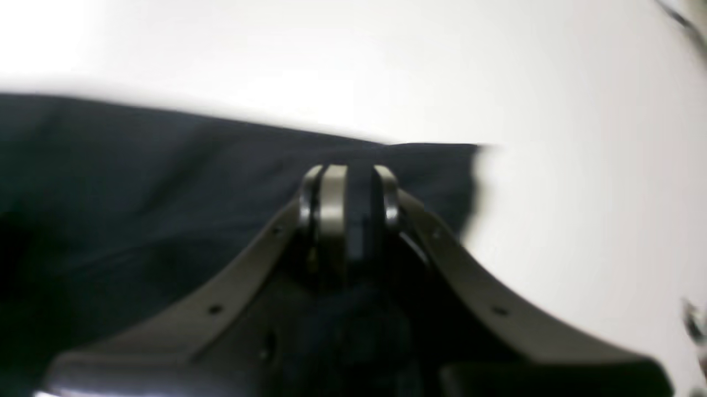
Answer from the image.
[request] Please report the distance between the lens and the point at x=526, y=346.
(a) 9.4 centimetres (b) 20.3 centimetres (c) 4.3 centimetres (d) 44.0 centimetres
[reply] c
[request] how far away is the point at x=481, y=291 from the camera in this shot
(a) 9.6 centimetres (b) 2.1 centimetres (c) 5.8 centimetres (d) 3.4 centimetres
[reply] c
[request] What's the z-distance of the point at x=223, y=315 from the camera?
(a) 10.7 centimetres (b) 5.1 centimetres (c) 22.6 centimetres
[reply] b
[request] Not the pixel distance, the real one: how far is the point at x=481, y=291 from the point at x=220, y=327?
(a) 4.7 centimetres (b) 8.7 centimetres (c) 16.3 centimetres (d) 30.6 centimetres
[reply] a
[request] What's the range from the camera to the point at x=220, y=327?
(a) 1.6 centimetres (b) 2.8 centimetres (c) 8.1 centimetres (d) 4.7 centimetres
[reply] d
